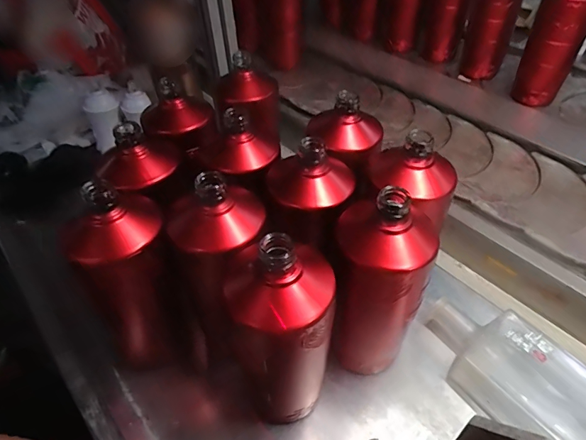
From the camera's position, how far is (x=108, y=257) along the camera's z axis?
32.4 cm

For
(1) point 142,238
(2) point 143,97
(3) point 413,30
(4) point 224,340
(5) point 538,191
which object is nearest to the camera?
(1) point 142,238

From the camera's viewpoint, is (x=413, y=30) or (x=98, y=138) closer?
(x=98, y=138)

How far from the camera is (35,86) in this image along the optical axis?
0.741 meters

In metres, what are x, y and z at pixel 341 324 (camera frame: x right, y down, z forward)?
(0.046, 0.098, 0.390)

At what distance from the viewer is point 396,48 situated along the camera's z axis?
1.009m

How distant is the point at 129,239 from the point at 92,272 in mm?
43

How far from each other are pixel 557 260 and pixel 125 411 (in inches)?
20.37

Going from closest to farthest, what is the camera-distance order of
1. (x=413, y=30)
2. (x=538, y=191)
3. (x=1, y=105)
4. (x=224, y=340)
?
(x=224, y=340) < (x=538, y=191) < (x=1, y=105) < (x=413, y=30)

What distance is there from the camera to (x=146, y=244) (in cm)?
33.2

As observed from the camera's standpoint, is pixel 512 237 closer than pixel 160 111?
No

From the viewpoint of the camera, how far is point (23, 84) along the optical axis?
73.0 centimetres

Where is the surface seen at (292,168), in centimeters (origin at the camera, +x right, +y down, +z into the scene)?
(0.0, -4.8, 38.7)

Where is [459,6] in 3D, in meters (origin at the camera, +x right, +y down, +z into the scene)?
(0.339, -0.434, 0.844)

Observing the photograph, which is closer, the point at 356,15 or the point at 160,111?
the point at 160,111

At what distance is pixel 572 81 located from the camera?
821mm

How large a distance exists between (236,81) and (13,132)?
444 mm

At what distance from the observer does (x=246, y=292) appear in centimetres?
30.4

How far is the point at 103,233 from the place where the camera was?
325mm

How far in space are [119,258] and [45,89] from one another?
0.599 meters

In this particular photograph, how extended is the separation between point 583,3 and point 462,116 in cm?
23.3

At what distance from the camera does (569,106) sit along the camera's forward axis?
0.769m

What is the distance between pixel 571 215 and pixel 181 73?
2.023 feet
